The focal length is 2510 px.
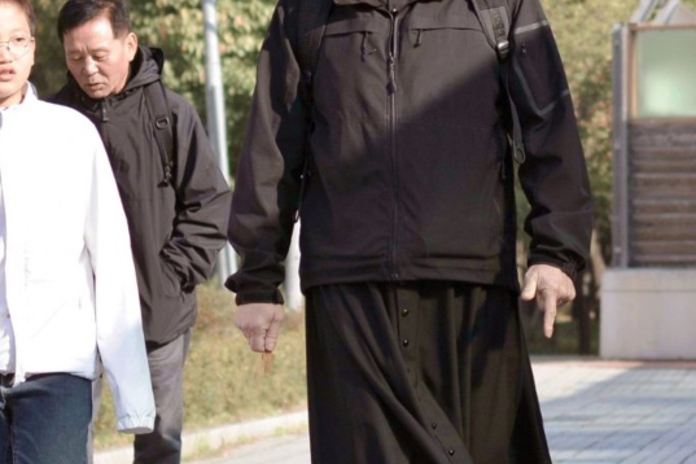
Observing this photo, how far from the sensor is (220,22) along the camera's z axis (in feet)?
114

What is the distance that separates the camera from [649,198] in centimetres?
3224

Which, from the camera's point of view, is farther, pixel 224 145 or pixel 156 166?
pixel 224 145

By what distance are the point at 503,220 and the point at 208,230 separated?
102 inches

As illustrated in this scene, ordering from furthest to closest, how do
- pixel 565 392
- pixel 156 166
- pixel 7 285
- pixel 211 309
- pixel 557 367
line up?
pixel 557 367 > pixel 565 392 > pixel 211 309 > pixel 156 166 > pixel 7 285

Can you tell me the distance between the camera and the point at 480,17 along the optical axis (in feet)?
20.2

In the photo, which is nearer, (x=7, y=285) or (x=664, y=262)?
(x=7, y=285)

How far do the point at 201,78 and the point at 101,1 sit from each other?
2699 cm

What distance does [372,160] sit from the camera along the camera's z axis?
6092 millimetres

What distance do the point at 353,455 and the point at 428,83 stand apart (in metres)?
0.92

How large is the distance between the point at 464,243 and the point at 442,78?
1.34ft

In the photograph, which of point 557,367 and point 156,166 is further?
point 557,367

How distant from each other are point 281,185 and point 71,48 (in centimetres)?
259

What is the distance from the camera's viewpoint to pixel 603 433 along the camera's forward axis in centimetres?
1759

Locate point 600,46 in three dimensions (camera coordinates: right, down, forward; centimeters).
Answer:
(398, -293, 3950)

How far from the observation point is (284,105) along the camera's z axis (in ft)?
20.4

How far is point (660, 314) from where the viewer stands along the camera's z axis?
32061 millimetres

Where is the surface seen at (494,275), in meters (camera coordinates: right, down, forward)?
(0.36, 0.11, 6.11)

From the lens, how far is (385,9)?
243 inches

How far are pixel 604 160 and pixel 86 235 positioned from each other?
32538 mm

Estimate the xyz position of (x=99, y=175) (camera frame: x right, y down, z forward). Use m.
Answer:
(-0.63, -0.14, 6.35)

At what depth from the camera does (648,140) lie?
3220 cm

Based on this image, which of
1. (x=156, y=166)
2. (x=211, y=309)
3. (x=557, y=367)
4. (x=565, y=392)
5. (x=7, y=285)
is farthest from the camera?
(x=557, y=367)
